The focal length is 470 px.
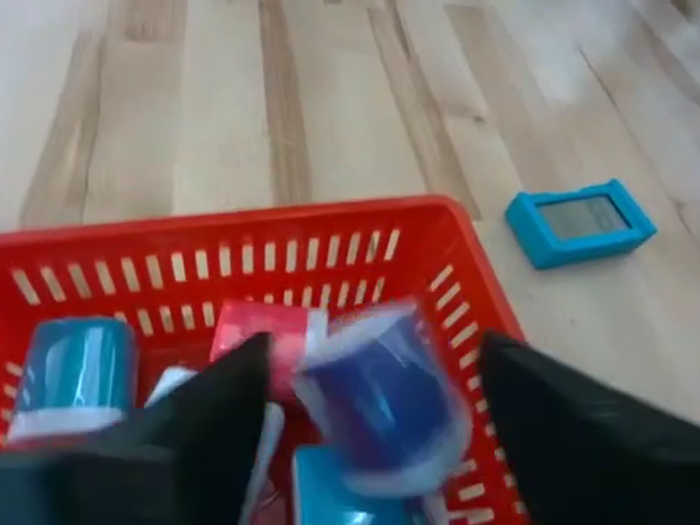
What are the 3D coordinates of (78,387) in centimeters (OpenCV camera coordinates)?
(-7.4, 3.4, 12.5)

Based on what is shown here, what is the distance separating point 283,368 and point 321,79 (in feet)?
0.61

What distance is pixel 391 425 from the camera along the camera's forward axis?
0.10 metres

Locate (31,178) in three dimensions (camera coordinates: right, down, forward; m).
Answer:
(-0.137, -0.036, 0.197)

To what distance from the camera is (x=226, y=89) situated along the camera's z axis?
250 mm

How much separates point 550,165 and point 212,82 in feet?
0.62

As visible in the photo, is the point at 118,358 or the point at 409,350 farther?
the point at 118,358

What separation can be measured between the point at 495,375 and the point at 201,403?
58 millimetres

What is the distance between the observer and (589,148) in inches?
10.97

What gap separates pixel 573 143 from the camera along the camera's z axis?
278mm

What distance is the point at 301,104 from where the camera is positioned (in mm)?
254

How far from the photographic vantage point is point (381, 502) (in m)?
0.12

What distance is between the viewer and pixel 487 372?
99 mm

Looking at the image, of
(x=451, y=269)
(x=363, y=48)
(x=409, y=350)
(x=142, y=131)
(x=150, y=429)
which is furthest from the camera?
(x=363, y=48)

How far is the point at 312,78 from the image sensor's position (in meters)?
0.27

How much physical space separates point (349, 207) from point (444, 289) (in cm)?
4.1

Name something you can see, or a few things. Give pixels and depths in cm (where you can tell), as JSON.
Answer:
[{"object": "red block", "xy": [247, 328]}, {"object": "teal cylinder", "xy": [76, 371], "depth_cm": 12.7}]

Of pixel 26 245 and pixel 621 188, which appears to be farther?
pixel 621 188
